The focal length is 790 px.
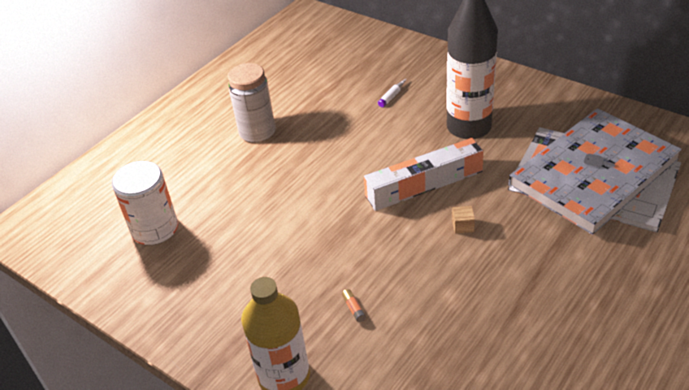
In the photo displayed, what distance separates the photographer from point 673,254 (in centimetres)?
109.5

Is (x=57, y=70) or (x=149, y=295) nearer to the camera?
(x=149, y=295)

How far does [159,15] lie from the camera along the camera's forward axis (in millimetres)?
1393

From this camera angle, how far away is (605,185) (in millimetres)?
1159

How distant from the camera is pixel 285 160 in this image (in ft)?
4.28

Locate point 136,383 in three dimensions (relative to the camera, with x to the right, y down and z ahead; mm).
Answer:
(-460, 417, 1734)

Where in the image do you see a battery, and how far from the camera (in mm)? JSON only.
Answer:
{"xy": [353, 305], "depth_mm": 1056}

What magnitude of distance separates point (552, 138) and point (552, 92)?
0.463 feet

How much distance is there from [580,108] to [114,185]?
0.78m

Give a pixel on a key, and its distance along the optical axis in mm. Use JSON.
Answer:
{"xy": [595, 161], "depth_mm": 1194}

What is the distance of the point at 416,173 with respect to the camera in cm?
118.9

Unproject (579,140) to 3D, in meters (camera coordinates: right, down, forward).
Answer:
(0.371, -0.086, 1.237)

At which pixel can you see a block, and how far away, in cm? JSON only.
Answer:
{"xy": [463, 219], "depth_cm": 113.7}

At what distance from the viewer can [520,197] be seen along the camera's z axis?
3.933 ft

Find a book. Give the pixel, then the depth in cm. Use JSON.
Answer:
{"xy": [591, 186], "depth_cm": 116.0}

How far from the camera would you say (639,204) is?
1155mm

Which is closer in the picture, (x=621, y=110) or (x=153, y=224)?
(x=153, y=224)

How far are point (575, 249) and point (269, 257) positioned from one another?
44.0cm

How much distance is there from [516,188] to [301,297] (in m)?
0.37

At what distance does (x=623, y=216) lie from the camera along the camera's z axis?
114.0 centimetres

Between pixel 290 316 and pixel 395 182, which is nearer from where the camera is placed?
pixel 290 316
